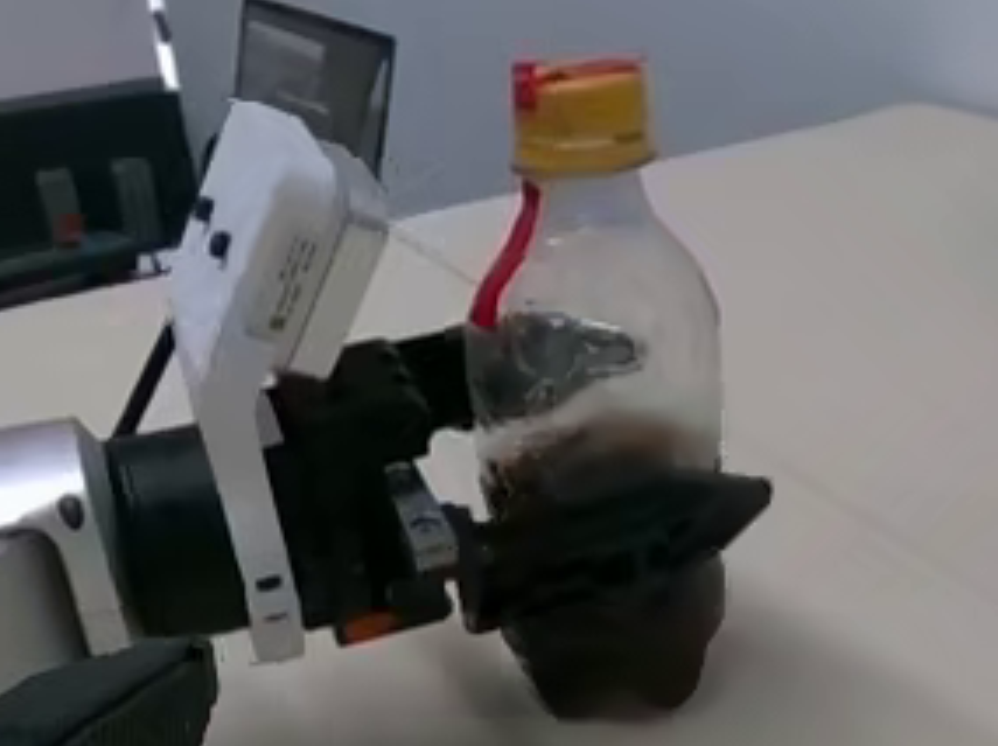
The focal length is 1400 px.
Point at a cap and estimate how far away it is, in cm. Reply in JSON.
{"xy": [576, 110], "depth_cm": 29.1}
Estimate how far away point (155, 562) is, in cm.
29.5
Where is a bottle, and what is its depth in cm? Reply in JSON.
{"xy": [593, 341], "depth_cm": 30.3}
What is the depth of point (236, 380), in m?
0.275
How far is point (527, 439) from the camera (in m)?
0.314
